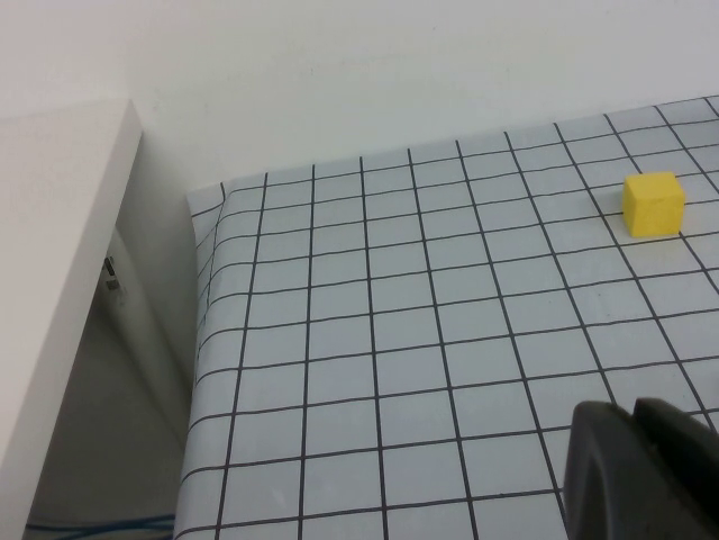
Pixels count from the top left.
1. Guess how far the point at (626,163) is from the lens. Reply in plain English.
Roughly 66.5 cm from the viewpoint.
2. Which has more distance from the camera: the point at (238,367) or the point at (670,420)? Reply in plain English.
The farther one is the point at (238,367).
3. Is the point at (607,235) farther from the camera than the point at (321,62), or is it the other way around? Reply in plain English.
The point at (321,62) is further.
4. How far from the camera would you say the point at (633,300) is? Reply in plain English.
Around 52.2 cm.
